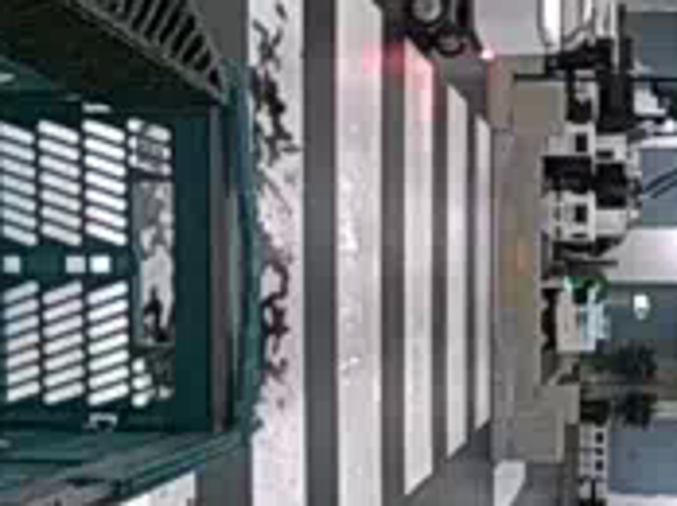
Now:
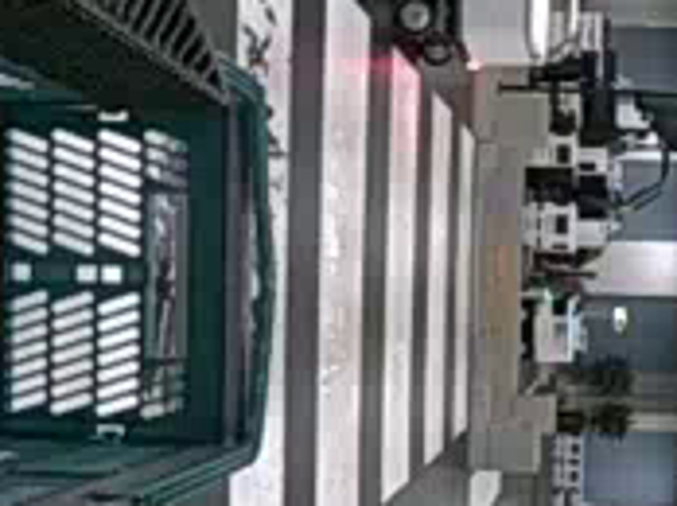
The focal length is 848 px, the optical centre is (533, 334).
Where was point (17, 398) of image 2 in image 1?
[11, 390]
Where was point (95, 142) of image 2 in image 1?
[79, 132]
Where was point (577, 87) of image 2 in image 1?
[593, 75]
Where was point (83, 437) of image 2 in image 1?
[77, 427]
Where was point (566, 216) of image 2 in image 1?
[584, 204]
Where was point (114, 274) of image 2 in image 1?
[102, 263]
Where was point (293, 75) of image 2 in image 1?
[306, 70]
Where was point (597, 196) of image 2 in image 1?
[616, 184]
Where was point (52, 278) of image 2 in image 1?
[42, 269]
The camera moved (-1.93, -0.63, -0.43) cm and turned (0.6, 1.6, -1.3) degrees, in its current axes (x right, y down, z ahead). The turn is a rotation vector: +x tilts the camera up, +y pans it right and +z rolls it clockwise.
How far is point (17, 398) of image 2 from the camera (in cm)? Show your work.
Match in image 1: (11, 390)
Lens distortion: small
Corrected for the turn = (11, 390) rotated by (-0.6, -1.6, 1.3) degrees = (-24, 388)
Disparity in x = -24 - 17 = -41 px
Pixels from centre = -24 - 533 = -557 px
Depth = (focal length * move right - pixels from centre * move ahead) / disparity = (848 * (-1.93) - (-557) * (-0.43)) / (-41) = (-1636.64 - 239.51) / (-41) = -1876.15 / (-41) = 45.8 cm
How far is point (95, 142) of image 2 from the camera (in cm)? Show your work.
Match in image 1: (79, 132)
Lens distortion: small
Corrected for the turn = (79, 132) rotated by (-0.6, -1.6, 1.3) degrees = (54, 128)
Disparity in x = 54 - 95 = -41 px
Pixels from centre = 54 - 533 = -479 px
Depth = (focal length * move right - pixels from centre * move ahead) / disparity = (848 * (-1.93) - (-479) * (-0.43)) / (-41) = (-1636.64 - 205.97) / (-41) = -1842.61 / (-41) = 44.9 cm
